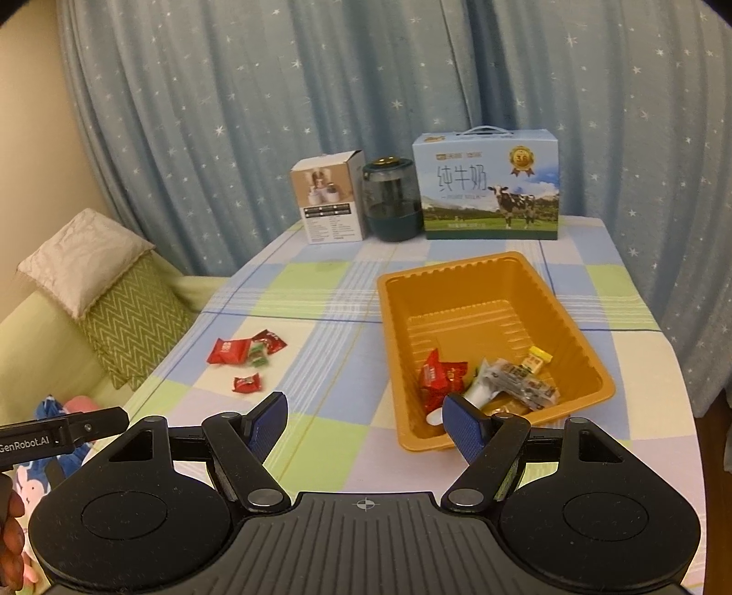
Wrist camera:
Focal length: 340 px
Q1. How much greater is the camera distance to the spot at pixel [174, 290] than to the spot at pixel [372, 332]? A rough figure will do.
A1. about 74 cm

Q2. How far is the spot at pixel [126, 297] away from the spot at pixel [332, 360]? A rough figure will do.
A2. about 97 cm

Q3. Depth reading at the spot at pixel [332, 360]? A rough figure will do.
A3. about 47 cm

